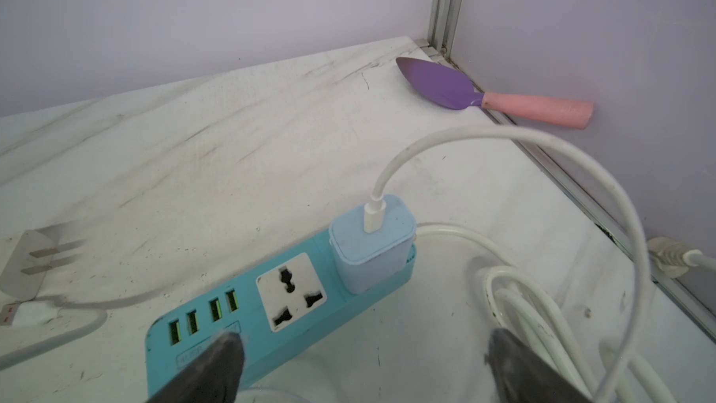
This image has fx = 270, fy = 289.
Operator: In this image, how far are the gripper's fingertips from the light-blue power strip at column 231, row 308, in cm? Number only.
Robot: 10.1
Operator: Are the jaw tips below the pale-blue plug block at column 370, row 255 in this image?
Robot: yes
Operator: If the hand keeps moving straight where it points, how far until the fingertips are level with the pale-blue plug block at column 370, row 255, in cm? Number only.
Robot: 4.3
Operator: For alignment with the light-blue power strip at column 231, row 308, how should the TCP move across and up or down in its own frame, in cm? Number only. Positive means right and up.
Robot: (-7.9, -3.9)
